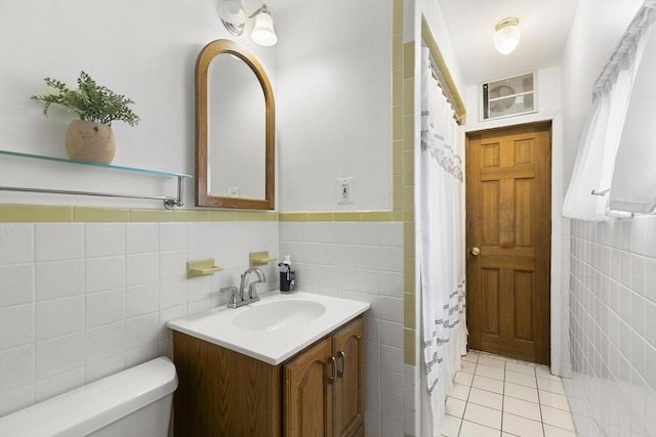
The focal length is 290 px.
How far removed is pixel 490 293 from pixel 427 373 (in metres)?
1.67

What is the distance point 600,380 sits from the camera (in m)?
1.20

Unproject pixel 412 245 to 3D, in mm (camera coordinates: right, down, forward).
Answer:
(403, 127, 1376)

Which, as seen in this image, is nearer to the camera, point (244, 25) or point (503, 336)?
point (244, 25)

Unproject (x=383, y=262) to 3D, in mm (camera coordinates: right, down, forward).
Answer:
(281, 222, 1451)

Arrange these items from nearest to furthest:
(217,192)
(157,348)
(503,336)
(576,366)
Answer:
(157,348), (217,192), (576,366), (503,336)

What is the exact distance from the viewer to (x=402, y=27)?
1.41 meters

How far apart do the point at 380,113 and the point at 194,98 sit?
896 mm

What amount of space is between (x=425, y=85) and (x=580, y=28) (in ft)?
3.54

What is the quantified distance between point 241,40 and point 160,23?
1.49 feet

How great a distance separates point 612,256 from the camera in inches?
42.3

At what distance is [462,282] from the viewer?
2.42 meters

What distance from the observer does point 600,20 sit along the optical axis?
1.30 meters

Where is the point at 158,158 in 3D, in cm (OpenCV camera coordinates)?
(-71, -25, 120)

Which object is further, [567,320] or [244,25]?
[567,320]

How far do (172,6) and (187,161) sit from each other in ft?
2.18

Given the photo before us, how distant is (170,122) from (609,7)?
187cm

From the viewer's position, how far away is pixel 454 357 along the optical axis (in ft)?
6.95

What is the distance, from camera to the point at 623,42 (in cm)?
92

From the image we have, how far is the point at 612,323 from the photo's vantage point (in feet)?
3.47

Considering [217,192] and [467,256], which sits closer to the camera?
[217,192]

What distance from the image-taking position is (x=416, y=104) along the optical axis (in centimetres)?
139

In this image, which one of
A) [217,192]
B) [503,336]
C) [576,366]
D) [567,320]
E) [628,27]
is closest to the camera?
[628,27]
